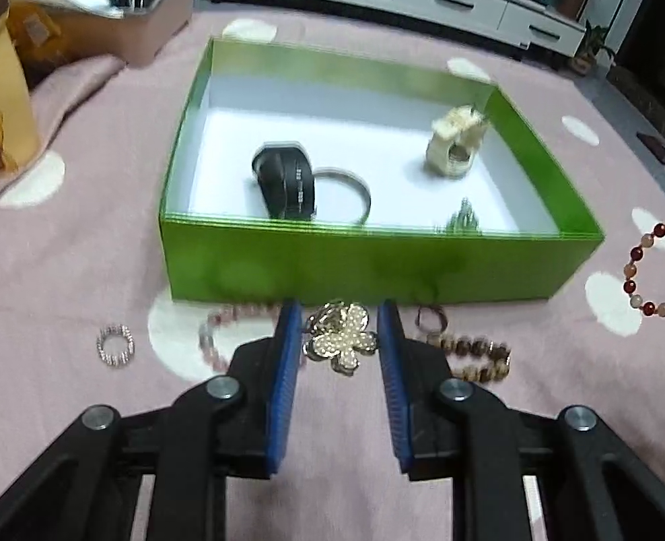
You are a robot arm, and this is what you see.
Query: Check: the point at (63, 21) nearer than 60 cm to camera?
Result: Yes.
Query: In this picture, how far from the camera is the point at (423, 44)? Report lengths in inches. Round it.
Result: Somewhere near 22 in.
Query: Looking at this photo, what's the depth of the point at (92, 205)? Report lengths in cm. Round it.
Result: Maybe 25 cm.
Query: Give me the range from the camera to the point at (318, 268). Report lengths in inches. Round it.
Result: Looks like 8 in.
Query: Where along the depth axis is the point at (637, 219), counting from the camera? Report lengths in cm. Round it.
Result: Its depth is about 41 cm.
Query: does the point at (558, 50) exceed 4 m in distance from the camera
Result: No.
